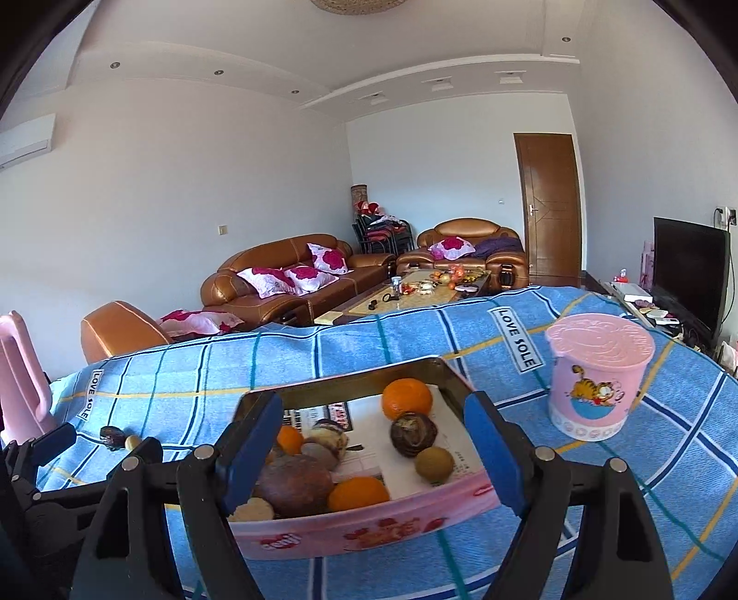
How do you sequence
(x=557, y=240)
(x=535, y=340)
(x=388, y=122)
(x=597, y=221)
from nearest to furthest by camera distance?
(x=535, y=340) < (x=597, y=221) < (x=557, y=240) < (x=388, y=122)

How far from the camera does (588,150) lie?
7.726ft

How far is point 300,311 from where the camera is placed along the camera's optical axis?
2081 millimetres

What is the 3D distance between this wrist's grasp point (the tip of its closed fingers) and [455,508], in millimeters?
91

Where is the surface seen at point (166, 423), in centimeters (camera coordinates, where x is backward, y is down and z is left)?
(-25.5, 12.5, 24.5)

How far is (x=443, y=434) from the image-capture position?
0.743 ft

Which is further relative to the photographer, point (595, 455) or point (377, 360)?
point (377, 360)

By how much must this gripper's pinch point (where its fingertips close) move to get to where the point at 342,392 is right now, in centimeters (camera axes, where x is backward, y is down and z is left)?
(-14.2, 3.7, 3.1)

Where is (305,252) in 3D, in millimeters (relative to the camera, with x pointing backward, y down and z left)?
(-3002, -721, 737)

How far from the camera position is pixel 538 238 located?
11.283 feet

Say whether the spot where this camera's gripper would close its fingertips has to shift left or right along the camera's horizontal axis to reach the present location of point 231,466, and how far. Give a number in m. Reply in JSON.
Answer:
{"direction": "left", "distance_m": 0.041}

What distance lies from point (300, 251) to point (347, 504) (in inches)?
119.28

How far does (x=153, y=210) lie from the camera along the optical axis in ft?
5.639

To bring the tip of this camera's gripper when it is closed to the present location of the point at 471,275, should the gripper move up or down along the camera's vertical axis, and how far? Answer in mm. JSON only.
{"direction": "up", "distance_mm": 347}

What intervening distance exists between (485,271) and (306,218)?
91.55 inches

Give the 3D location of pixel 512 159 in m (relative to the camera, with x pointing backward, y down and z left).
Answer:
(-3.180, -2.237, -1.979)

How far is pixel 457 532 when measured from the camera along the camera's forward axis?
0.136 m

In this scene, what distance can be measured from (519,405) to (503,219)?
3999 millimetres

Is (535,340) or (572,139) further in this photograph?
(572,139)

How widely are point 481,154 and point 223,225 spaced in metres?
3.469

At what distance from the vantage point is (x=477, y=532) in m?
0.132

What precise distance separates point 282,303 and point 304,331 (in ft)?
5.668

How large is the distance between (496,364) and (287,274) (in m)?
2.350

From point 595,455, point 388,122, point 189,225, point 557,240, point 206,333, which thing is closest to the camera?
point 595,455

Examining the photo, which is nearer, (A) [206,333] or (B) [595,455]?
(B) [595,455]

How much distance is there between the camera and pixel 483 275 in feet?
6.779

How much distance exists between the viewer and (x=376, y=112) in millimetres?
3699
